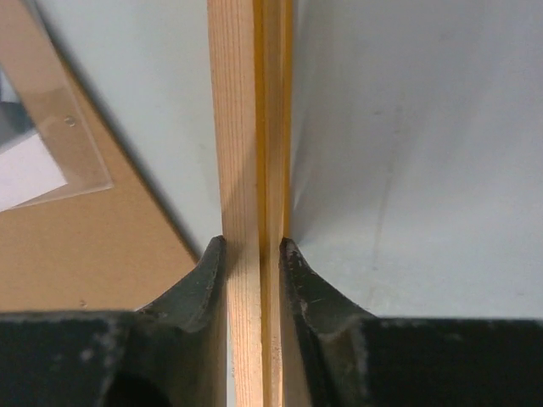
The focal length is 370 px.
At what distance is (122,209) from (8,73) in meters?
0.078

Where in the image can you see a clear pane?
(77, 157)

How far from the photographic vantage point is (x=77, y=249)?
19.2 cm

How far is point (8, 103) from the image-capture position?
16.4 centimetres

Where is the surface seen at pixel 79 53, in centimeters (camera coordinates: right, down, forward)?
(-7.8, -6.0, 14.3)

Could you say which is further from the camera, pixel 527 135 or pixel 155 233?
pixel 155 233

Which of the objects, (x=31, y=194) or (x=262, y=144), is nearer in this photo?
(x=262, y=144)

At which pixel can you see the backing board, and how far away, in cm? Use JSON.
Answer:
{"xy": [22, 254], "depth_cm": 21.1}

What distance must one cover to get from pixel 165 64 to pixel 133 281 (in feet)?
0.368

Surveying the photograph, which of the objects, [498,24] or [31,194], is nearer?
[498,24]

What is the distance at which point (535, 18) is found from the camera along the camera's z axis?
0.096 metres

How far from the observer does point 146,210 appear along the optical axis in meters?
0.164

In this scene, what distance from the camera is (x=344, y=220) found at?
13.7 centimetres

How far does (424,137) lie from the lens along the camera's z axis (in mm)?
117

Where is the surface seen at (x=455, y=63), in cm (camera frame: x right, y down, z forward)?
(5.2, -4.0, 10.6)

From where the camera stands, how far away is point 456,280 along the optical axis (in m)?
0.133

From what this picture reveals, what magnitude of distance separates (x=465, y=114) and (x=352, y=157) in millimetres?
36

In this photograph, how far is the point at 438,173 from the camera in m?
0.120
